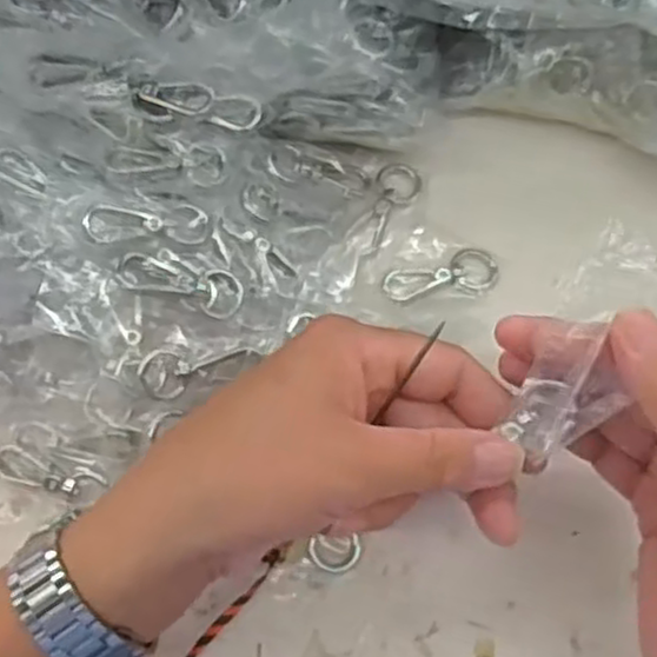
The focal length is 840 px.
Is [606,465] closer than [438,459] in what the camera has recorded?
No

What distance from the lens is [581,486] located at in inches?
15.02

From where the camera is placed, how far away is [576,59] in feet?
1.324

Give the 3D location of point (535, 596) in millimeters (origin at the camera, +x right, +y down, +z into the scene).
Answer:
(89, 115, 366)

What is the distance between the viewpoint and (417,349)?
312mm

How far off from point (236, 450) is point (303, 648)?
0.416 feet

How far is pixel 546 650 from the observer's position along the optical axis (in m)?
0.359

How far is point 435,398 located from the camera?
328 mm

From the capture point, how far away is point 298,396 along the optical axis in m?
0.285

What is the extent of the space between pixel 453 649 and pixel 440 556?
0.038m

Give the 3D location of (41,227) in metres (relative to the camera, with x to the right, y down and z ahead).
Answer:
(-0.123, -0.043, 0.356)

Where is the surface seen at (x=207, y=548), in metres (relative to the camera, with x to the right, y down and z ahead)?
(-0.041, 0.074, 0.281)

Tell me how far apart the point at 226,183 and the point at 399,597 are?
0.203 m

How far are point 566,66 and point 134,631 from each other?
0.317 meters

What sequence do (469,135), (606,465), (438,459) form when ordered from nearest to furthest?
1. (438,459)
2. (606,465)
3. (469,135)

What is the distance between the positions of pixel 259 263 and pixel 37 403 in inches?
4.73

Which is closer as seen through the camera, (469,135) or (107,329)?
(107,329)

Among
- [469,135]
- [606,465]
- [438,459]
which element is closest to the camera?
[438,459]

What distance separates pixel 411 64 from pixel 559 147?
0.320 ft

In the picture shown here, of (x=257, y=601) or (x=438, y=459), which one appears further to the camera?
(x=257, y=601)

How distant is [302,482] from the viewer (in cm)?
28.3

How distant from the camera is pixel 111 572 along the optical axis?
278 millimetres

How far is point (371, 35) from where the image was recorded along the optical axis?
1.265ft
